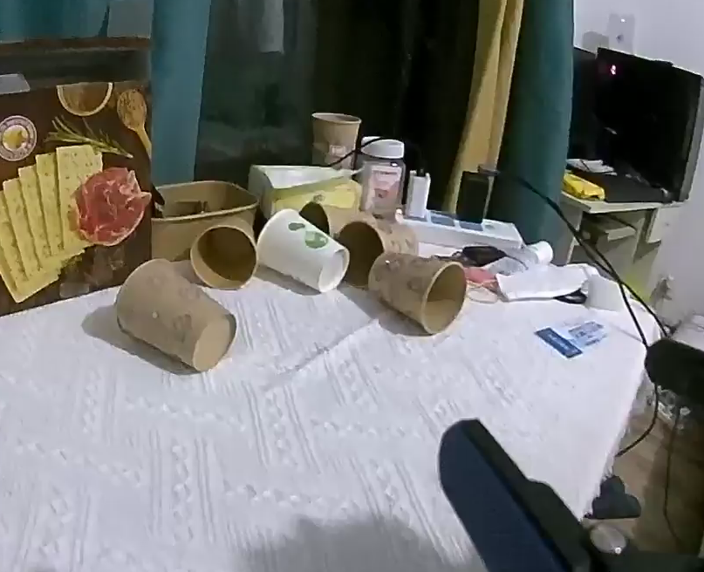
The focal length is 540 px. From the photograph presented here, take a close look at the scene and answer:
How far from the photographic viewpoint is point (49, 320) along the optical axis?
446 mm

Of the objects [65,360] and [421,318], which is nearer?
[65,360]

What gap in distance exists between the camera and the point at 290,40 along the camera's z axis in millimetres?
1382

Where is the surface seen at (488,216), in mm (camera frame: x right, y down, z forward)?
(343, -165, 1293)

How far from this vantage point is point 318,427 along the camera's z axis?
392 mm

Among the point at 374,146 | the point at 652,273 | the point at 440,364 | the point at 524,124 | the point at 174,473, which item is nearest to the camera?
the point at 174,473

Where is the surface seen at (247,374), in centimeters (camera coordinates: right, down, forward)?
(-8.5, 7.4, 43.6)

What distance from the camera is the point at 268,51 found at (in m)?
1.412

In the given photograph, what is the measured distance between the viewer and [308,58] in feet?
4.493

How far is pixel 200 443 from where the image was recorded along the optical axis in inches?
13.85

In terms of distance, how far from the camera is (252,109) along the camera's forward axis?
145.3cm

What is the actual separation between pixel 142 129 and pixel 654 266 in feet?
6.993

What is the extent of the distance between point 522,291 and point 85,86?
53.5 cm

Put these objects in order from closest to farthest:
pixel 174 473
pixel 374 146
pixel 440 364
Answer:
1. pixel 174 473
2. pixel 440 364
3. pixel 374 146

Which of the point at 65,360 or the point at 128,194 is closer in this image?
the point at 65,360

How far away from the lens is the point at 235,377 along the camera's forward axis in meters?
0.428

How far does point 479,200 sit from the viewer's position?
77.3cm

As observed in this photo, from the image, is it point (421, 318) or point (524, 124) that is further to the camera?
point (524, 124)

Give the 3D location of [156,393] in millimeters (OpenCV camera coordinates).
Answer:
(-149, 85, 391)

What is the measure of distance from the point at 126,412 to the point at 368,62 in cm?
116.3

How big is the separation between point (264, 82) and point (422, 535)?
1.376m

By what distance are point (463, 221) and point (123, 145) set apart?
49.7 centimetres

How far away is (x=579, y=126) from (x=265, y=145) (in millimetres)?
1105
